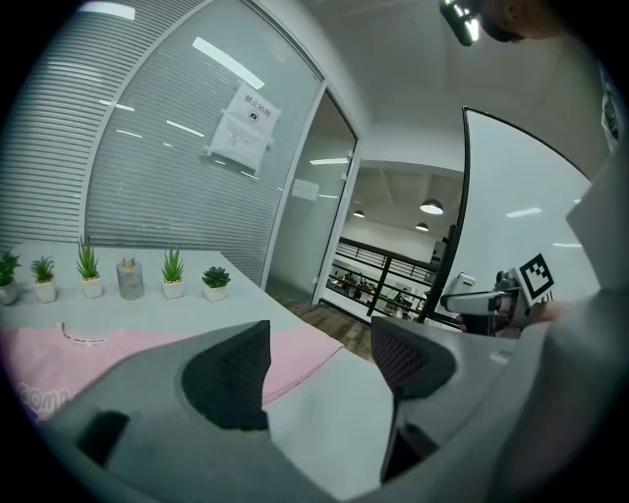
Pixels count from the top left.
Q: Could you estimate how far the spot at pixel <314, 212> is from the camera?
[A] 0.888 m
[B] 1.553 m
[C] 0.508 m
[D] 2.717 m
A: B
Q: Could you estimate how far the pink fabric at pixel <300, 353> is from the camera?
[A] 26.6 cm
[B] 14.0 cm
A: A
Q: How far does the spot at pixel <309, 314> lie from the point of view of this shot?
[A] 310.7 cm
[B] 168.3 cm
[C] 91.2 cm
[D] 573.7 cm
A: B
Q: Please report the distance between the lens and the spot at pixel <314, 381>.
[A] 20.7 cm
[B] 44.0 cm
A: A
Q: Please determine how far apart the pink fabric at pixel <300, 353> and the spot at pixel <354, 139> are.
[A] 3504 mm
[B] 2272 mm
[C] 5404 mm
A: B
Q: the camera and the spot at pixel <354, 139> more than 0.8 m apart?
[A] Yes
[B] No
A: A
